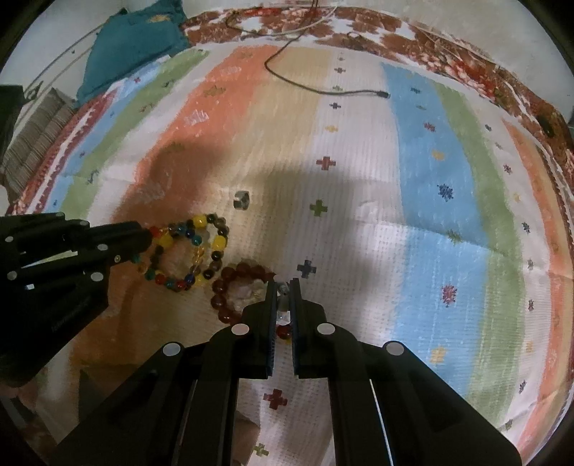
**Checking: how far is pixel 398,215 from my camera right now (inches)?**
7.6 inches, roughly.

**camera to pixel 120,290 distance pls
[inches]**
Estimated at 6.8 inches.

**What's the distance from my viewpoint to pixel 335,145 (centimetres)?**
23.1 centimetres.

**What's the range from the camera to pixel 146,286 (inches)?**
Approximately 7.0 inches.

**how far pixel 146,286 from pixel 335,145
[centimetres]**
24.8 centimetres

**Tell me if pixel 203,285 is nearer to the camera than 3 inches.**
no

